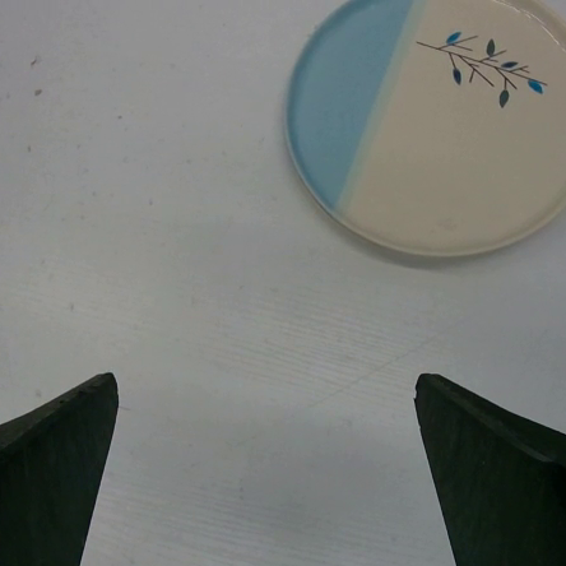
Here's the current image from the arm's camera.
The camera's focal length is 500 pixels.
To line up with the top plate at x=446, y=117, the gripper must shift right.
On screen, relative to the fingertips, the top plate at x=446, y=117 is higher.
